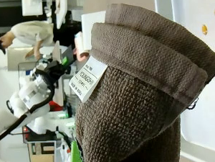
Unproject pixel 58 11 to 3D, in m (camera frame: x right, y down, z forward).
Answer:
(-0.385, -0.554, 2.010)

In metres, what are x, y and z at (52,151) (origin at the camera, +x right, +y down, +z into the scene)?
(-0.689, 0.889, 3.169)

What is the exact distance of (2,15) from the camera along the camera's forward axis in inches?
217.47

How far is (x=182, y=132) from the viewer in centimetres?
42.8

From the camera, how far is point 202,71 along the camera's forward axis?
4.20 inches

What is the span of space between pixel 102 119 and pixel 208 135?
0.298 metres

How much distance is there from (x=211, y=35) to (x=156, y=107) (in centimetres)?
27.5

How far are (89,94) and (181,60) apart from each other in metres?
0.043

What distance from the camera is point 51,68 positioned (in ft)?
4.083

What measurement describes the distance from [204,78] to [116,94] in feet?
0.127

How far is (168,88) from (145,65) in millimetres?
13

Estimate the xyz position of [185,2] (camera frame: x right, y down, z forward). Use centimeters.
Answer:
(12.6, -12.3, 39.4)

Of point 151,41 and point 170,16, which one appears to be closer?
point 151,41

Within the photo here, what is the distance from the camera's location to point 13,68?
559.0cm

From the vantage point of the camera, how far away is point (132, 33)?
4.31 inches

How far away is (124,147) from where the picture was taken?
11.1 cm

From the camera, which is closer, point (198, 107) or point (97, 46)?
point (97, 46)

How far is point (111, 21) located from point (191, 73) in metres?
0.045

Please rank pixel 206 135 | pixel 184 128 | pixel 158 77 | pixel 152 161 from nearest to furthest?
pixel 158 77, pixel 152 161, pixel 206 135, pixel 184 128

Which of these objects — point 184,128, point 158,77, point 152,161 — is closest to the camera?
point 158,77

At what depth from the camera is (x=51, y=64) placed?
4.124ft

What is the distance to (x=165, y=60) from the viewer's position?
0.106m
